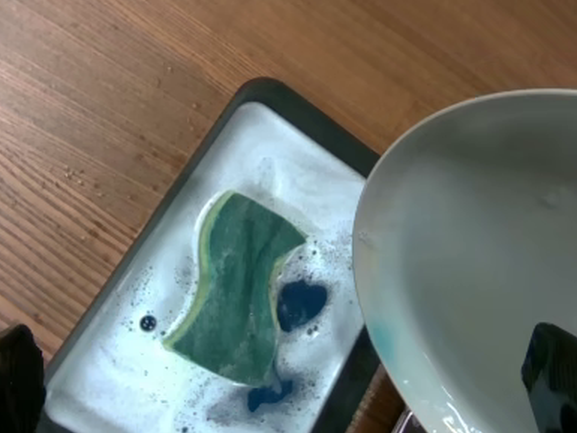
Is the green sponge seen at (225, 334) at a distance of less than 16 centimeters from the tips of the gripper fingers? Answer: No.
